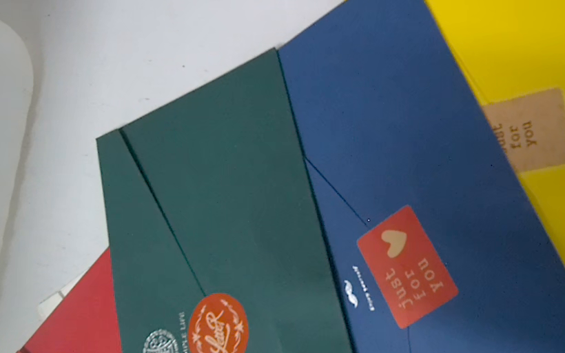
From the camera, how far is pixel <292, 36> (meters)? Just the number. 0.223
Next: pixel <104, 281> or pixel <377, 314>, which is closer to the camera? pixel <377, 314>
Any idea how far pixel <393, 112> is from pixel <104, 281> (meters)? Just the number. 0.162
